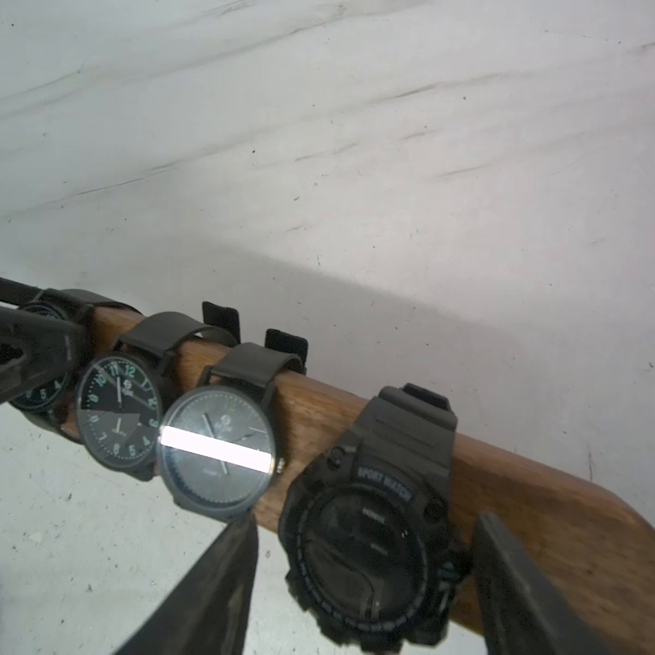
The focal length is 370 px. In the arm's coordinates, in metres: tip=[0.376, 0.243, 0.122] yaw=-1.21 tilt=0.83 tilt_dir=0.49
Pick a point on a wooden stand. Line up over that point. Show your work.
Wooden stand: pixel (588, 540)
Spot straight below the gripper: (362, 535)
Offset right in the picture ~ 0.061 m
Offset up in the picture ~ -0.002 m
Picture right, in the arm's axes = (cos(yaw), sin(yaw)) = (cos(-1.21), sin(-1.21)) = (0.353, -0.936)
Picture up, in the arm's axes = (-sin(yaw), cos(yaw)) = (0.936, 0.353)
Move = offset right * picture right + offset up * picture up = 0.061 * (0.353, -0.936) + (-0.002) * (0.936, 0.353) = (0.020, -0.058) m
Goal = tip + move = (0.376, 0.243) + (0.020, -0.058) = (0.396, 0.185) m
Length of the move = sqrt(0.020**2 + (-0.058)**2) = 0.061 m
Lined up before moving (within 0.02 m)? 0.061 >= 0.02, so no
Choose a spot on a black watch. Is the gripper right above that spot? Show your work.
Black watch: pixel (220, 460)
Spot straight below the gripper: (362, 535)
Offset right in the picture ~ -0.048 m
Offset up in the picture ~ 0.017 m
Picture right, in the arm's axes = (cos(yaw), sin(yaw)) = (cos(-1.21), sin(-1.21)) = (0.353, -0.936)
Picture up, in the arm's axes = (-sin(yaw), cos(yaw)) = (0.936, 0.353)
Move = offset right * picture right + offset up * picture up = -0.048 * (0.353, -0.936) + 0.017 * (0.936, 0.353) = (-0.001, 0.051) m
Goal = tip + move = (0.376, 0.243) + (-0.001, 0.051) = (0.375, 0.294) m
Length of the move = sqrt((-0.001)**2 + 0.051**2) = 0.051 m
Lined up (within 0.02 m)? 0.051 >= 0.02, so no
